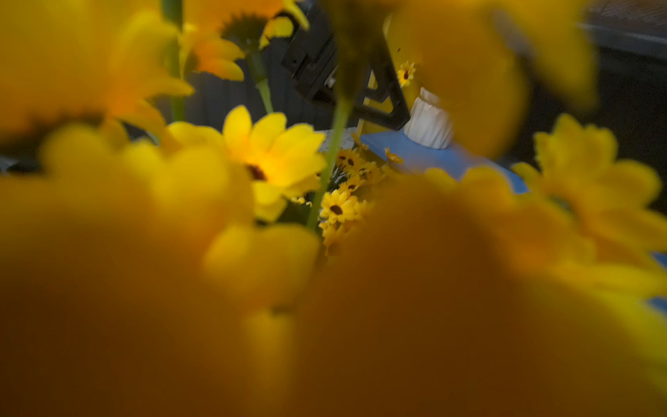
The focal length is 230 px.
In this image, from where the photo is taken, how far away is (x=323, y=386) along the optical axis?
0.038 m

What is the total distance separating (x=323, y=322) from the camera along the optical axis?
0.134 ft

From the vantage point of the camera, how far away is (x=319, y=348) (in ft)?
0.129

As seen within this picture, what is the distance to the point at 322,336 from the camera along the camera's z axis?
0.040 meters

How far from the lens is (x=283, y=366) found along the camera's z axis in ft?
0.122

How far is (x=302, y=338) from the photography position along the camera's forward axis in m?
0.039

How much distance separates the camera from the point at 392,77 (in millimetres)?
173

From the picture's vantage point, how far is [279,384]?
37mm

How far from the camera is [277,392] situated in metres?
0.038
